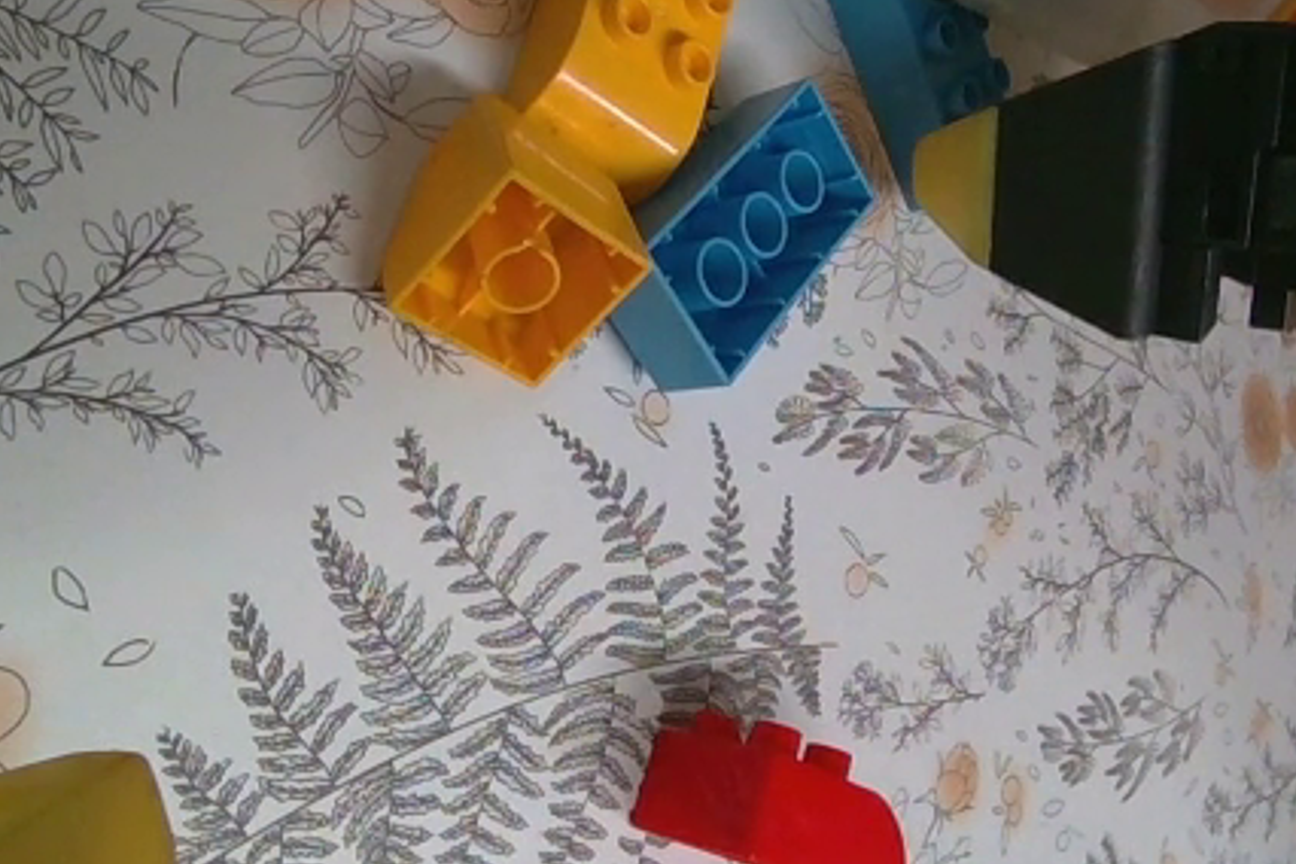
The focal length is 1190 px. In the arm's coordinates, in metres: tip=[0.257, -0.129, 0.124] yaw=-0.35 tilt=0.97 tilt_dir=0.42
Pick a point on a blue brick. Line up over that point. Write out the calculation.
Blue brick: pixel (746, 226)
Where the gripper would land: (195, 697)
Offset right in the image ≈ 0.098 m
Offset up in the image ≈ 0.085 m
Image right, in the arm's axes = (cos(yaw), sin(yaw)) = (cos(-0.35), sin(-0.35)) = (0.939, -0.343)
Image up, in the arm's axes = (-sin(yaw), cos(yaw)) = (0.343, 0.939)
Move = offset right × image right + offset up × image up = 0.098 × (0.939, -0.343) + 0.085 × (0.343, 0.939) = (0.121, 0.046) m
New position = tip + move = (0.257, -0.129) + (0.121, 0.046) = (0.378, -0.083) m
Distance to move = √(0.121² + 0.046²) = 0.129 m
Lined up before moving (within 0.02 m)? 0.129 ≥ 0.02, so no
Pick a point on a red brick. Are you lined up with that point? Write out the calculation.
Red brick: pixel (768, 804)
Where the gripper would land: (195, 697)
Offset right in the image ≈ 0.089 m
Offset up in the image ≈ -0.024 m
Image right, in the arm's axes = (cos(yaw), sin(yaw)) = (cos(-0.35), sin(-0.35)) = (0.939, -0.343)
Image up, in the arm's axes = (-sin(yaw), cos(yaw)) = (0.343, 0.939)
Move = offset right × image right + offset up × image up = 0.089 × (0.939, -0.343) + (-0.024) × (0.343, 0.939) = (0.075, -0.053) m
New position = tip + move = (0.257, -0.129) + (0.075, -0.053) = (0.332, -0.182) m
Distance to move = √(0.075² + (-0.053)²) = 0.092 m
Lined up (within 0.02 m)? 0.092 ≥ 0.02, so no
